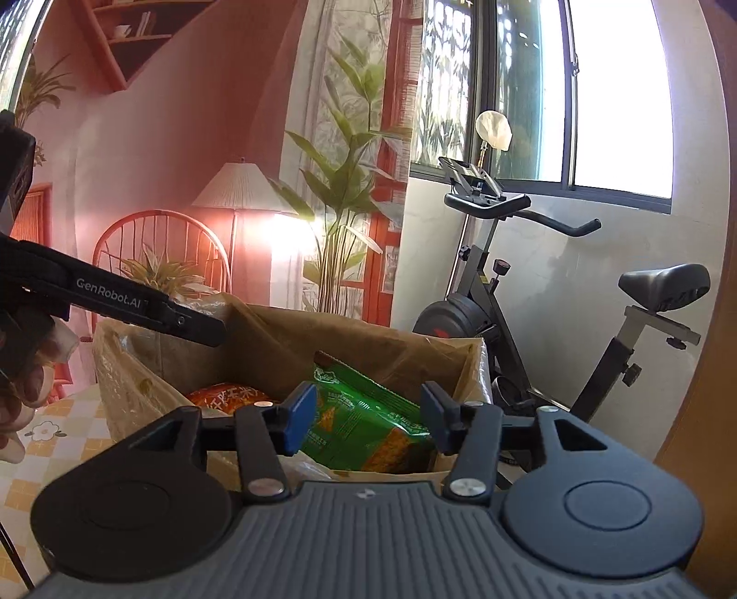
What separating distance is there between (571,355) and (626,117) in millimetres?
963

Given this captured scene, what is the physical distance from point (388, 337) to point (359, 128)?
2.559 feet

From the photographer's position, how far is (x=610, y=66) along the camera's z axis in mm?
882

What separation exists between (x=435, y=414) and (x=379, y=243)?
38.12 inches

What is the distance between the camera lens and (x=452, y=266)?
1604mm

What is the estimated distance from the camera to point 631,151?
35.57 inches

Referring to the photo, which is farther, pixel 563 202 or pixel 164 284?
pixel 563 202

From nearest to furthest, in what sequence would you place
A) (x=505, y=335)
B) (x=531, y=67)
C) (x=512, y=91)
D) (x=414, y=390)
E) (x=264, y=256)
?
(x=414, y=390) < (x=264, y=256) < (x=505, y=335) < (x=531, y=67) < (x=512, y=91)

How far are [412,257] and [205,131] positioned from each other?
3.277 feet

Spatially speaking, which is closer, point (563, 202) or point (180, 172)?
point (180, 172)

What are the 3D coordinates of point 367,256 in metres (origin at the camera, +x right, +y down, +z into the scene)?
(0.009, -0.140, 1.040)

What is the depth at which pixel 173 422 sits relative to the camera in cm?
7.8

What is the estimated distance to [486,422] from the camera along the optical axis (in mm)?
81

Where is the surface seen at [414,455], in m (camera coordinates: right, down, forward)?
(0.038, 0.117, 0.243)

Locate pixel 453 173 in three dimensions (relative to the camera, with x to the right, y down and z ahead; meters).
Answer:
(0.307, -0.446, 1.103)

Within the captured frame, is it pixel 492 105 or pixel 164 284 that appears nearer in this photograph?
pixel 164 284

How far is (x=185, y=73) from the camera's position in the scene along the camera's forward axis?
2.152ft

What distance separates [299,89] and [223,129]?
23.5 centimetres

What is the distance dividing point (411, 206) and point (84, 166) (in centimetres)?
121.4

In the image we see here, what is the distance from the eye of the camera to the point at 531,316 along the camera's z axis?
1.274 meters

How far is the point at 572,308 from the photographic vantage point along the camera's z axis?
107.4 cm

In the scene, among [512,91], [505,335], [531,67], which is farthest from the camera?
[512,91]

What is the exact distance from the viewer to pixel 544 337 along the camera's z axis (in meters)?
1.205
